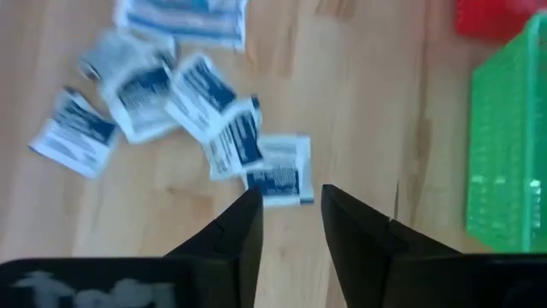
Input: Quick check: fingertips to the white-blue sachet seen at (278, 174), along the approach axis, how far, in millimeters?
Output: around 85 millimeters
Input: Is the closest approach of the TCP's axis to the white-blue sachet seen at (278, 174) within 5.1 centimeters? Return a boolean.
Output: true
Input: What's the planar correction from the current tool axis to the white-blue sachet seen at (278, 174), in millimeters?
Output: left: 7 millimeters, down: 27 millimeters
